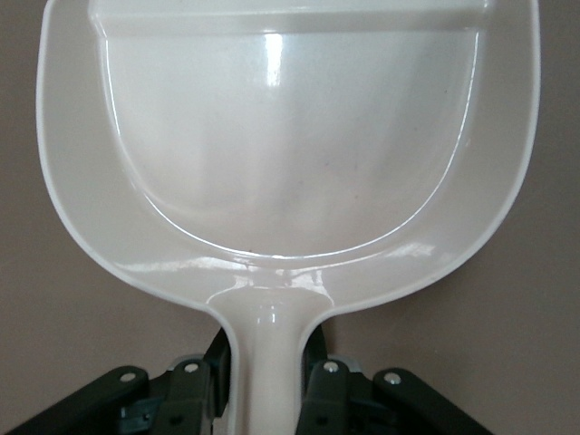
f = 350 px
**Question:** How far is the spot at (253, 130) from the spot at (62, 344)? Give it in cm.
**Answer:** 17.4 cm

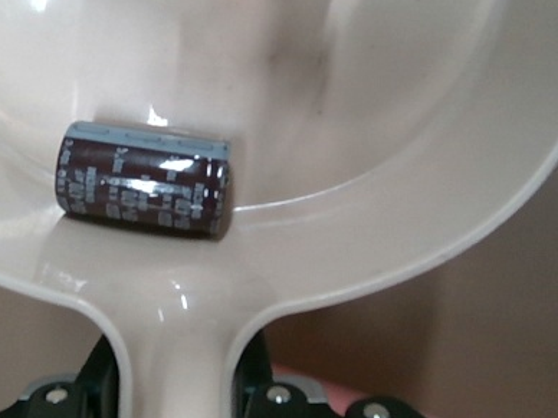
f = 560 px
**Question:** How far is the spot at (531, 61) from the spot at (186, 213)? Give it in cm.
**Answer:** 12.3 cm

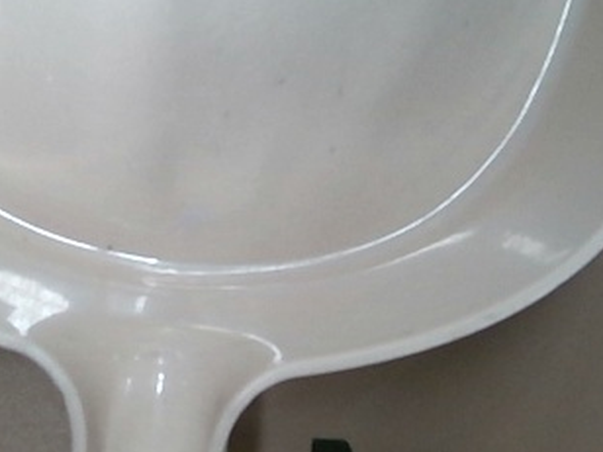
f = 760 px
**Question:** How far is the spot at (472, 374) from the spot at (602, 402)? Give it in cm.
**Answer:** 3.6 cm

